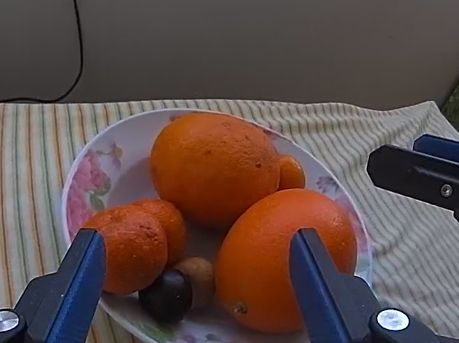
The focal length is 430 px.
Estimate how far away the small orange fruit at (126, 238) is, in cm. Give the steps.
Physical span ≈ 3.5 cm
Edge pixels: (116, 207), (142, 287)
Apparent span = √((142 − 116)² + (287 − 207)²) = 84 px
Depth = focal length × physical span ÷ apparent span = 430 × 3.5 ÷ 84 = 17.9 cm
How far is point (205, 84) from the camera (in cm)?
58.7
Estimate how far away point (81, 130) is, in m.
0.29
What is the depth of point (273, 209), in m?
0.19
